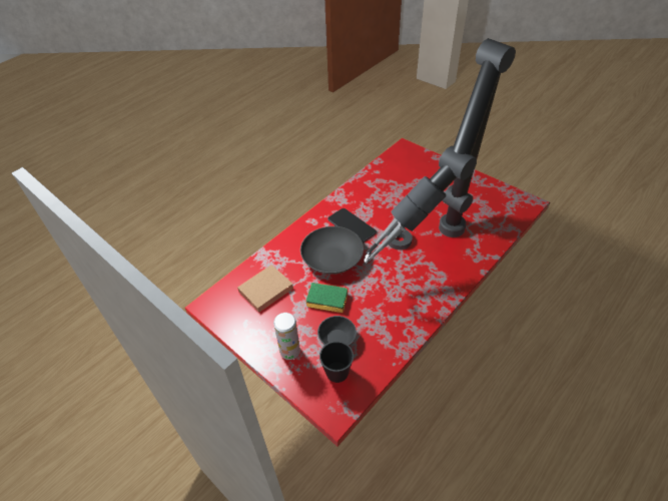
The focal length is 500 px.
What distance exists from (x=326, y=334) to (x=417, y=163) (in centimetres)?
75.4

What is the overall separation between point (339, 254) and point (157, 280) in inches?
57.17

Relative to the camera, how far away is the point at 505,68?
115.3 centimetres

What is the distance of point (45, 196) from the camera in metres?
0.793

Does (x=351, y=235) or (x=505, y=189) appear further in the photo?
(x=505, y=189)

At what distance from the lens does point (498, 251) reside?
146.7cm

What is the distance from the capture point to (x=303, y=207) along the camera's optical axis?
290.8cm

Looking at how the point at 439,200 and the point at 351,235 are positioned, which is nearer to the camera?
the point at 439,200

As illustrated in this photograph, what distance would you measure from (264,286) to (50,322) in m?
1.618

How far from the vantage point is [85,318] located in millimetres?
2418

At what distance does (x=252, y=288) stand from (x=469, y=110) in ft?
2.325

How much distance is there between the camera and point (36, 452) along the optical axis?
1.971 metres

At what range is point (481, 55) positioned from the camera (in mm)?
1148

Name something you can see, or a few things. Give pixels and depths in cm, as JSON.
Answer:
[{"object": "bowl", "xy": [337, 330], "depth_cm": 129.4}, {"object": "phone", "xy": [352, 223], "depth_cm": 154.8}, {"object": "sponge", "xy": [326, 297], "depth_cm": 133.9}, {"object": "box", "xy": [264, 288], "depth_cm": 137.0}]

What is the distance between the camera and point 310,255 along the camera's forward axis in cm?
146.2

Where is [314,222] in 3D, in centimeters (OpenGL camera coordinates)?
(-6.0, 8.6, -156.8)

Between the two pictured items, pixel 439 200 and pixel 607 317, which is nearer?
pixel 439 200

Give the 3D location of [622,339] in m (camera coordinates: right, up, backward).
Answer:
(1.253, -0.387, -2.273)
